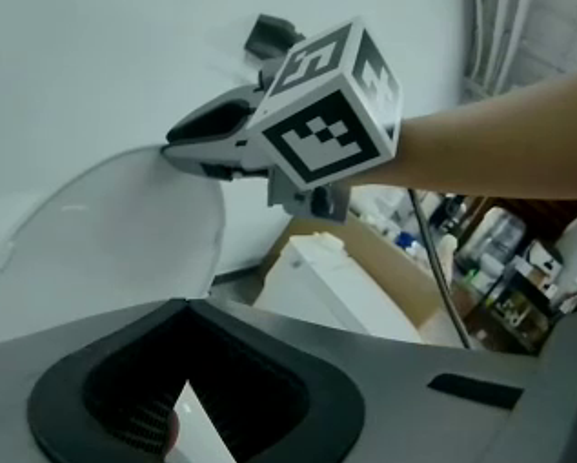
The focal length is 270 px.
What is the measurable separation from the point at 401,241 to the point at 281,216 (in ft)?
1.978

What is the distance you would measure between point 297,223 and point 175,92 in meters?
1.065

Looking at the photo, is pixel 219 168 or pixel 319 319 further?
pixel 319 319

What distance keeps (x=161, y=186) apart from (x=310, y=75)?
0.200m

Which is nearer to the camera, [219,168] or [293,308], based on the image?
[219,168]

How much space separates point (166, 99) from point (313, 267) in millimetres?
780

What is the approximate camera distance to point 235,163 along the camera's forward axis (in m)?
0.209

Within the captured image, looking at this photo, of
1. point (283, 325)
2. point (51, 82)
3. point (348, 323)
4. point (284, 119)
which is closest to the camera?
point (283, 325)

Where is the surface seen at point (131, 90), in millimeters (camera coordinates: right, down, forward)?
(-303, -284, 441)

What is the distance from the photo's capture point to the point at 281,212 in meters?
1.372

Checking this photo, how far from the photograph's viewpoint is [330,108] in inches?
5.48

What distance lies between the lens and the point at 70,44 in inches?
11.39

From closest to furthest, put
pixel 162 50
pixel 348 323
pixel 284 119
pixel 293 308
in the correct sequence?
pixel 284 119
pixel 162 50
pixel 348 323
pixel 293 308

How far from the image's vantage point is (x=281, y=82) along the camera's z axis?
0.527ft

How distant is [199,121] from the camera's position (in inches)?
9.64

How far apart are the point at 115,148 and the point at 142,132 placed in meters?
0.075

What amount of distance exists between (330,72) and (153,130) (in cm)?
55.2

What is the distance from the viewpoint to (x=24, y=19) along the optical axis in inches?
8.02

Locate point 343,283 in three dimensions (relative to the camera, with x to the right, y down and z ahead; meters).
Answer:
(0.207, 0.196, 1.119)

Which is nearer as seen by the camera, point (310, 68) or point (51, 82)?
point (310, 68)

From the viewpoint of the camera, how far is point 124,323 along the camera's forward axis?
8.2cm

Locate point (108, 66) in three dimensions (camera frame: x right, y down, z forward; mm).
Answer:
(-318, -304, 371)

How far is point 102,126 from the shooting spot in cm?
44.3
